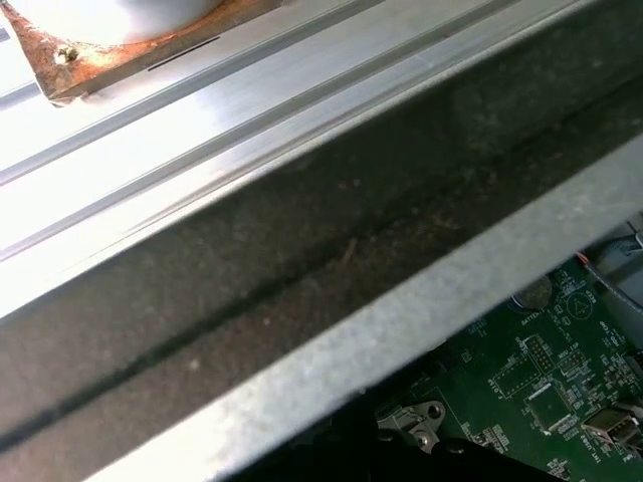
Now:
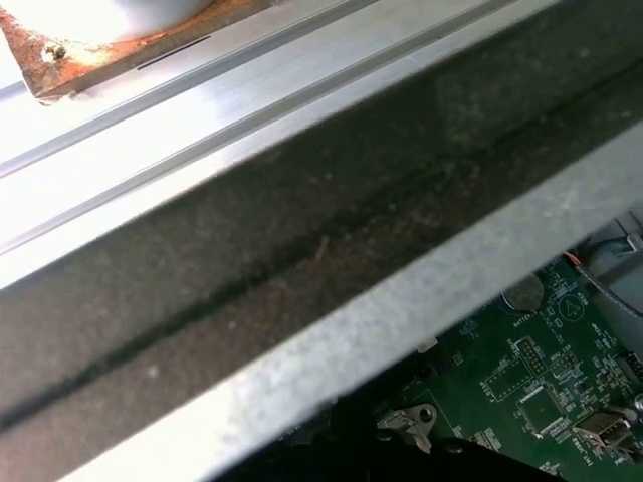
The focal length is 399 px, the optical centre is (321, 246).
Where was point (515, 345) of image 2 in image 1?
[523, 343]
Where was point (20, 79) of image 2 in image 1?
[32, 82]
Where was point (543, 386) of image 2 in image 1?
[550, 383]
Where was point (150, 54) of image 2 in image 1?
[160, 55]
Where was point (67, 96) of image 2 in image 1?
[80, 98]
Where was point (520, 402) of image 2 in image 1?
[528, 399]
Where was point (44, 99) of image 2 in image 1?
[57, 101]
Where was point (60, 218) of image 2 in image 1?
[74, 217]
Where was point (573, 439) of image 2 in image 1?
[581, 436]
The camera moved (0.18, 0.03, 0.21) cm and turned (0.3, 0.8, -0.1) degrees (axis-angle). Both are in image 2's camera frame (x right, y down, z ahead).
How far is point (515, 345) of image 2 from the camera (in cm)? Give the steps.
Same point in image 1: (523, 343)
Lens distortion: small
Without the rotation = (523, 343) rotated by (-0.3, -0.8, 0.1) degrees = (516, 345)
Parallax in x = 516 − 515 = 1 px, too small to triangulate
Depth by eye ≈ 17.8 cm
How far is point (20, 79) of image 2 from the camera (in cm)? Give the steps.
Same point in image 1: (32, 82)
Lens distortion: small
Without the rotation = (32, 82) rotated by (-0.3, -0.8, 0.1) degrees = (24, 82)
Parallax in x = 24 − 20 = 4 px, too small to triangulate
Depth by eye ≈ 20.9 cm
